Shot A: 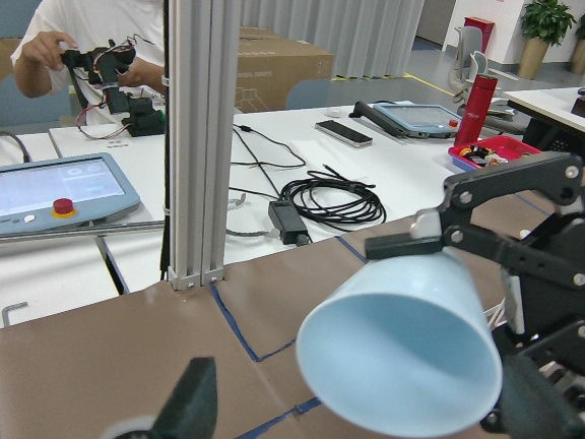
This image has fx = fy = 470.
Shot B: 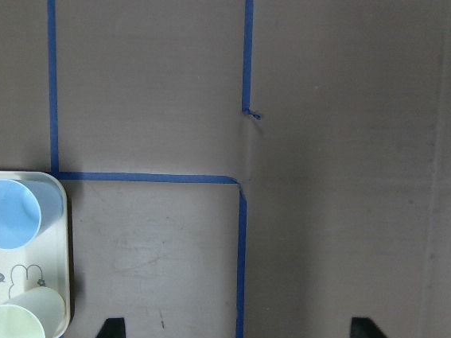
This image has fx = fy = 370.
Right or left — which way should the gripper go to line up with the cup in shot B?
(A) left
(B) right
A

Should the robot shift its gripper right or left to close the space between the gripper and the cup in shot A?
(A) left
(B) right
B

